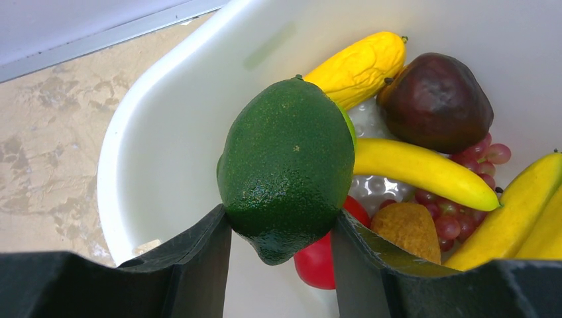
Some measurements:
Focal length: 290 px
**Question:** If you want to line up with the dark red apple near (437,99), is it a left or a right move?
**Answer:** Should be right.

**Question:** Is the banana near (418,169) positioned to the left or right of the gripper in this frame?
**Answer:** Right for the banana near (418,169).

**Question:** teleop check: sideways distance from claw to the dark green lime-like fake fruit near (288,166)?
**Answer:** Something like 0.1 in to the right.

